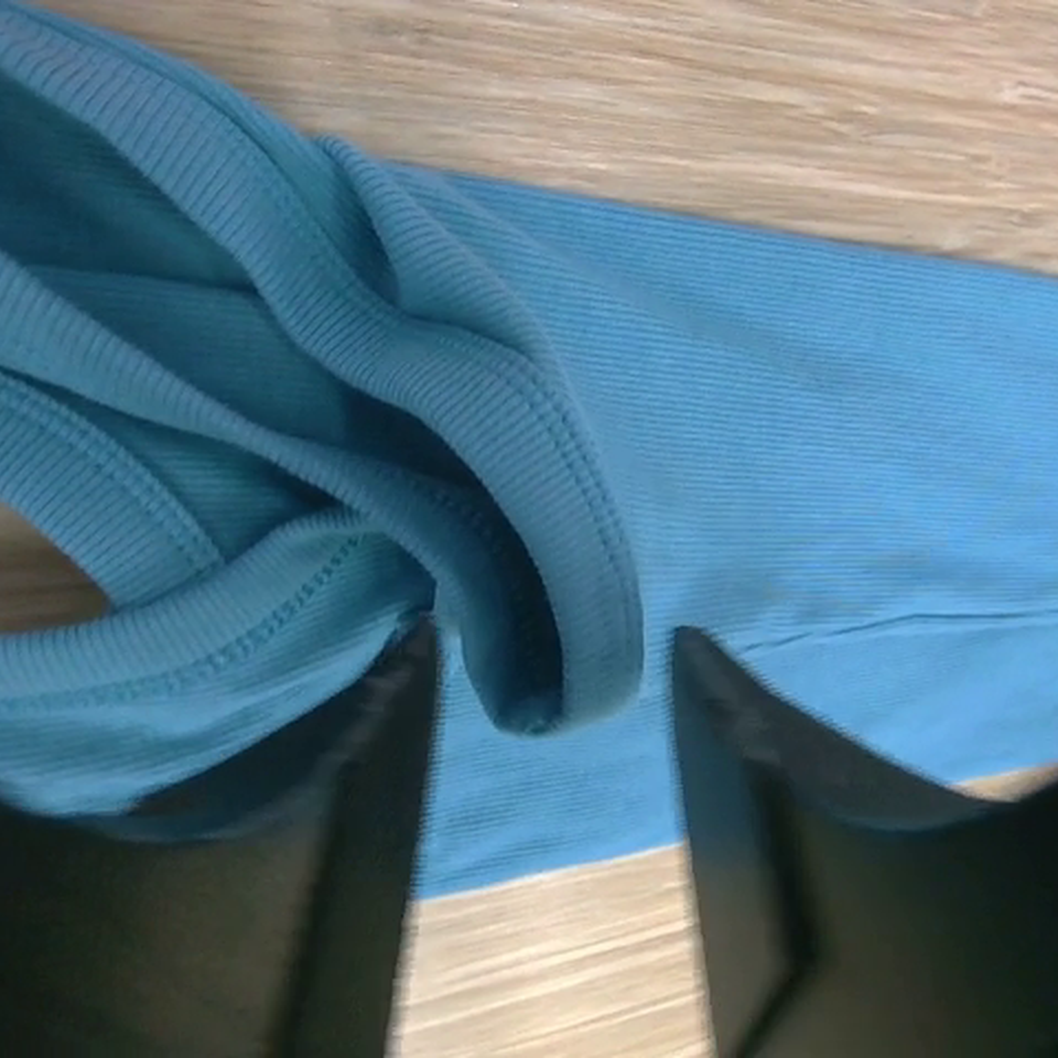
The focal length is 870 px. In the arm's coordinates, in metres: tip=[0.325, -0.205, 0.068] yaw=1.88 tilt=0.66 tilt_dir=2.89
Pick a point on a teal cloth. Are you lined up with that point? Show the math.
Teal cloth: at (320, 395)
Where the gripper would land if lowered straight down: (560, 639)
Error right in the image ≈ -0.032 m
Error up in the image ≈ 0.038 m
Image right, in the arm's axes = (cos(yaw), sin(yaw)) = (cos(1.88), sin(1.88)) = (-0.304, 0.953)
Image up, in the arm's axes = (-sin(yaw), cos(yaw)) = (-0.953, -0.304)
Move = error right × image right + error up × image up = -0.032 × (-0.304, 0.953) + 0.038 × (-0.953, -0.304) = (-0.026, -0.042) m
Goal = tip + move = (0.325, -0.205) + (-0.026, -0.042) = (0.299, -0.247) m
Distance to move = √((-0.026)² + (-0.042)²) = 0.049 m
Lined up (within 0.02 m)? 0.049 ≥ 0.02, so no
